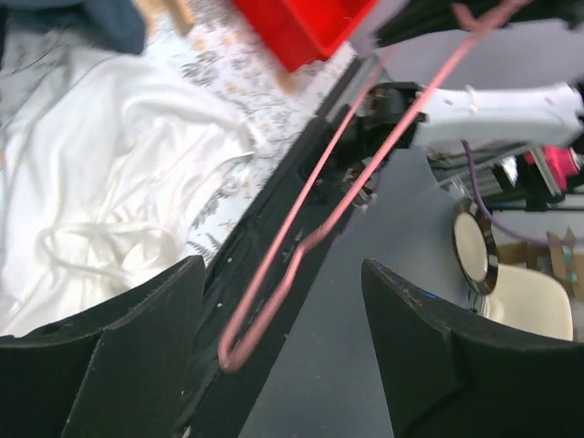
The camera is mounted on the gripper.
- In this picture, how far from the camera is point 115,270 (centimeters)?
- Close to 29.2 cm.
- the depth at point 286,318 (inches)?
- Estimated at 17.2 in.
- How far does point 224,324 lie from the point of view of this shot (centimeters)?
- About 38.4 cm from the camera.
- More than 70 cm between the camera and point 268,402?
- No
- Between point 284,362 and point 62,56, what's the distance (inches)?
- Approximately 15.5 in.
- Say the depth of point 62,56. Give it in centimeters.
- About 33.3 cm from the camera.
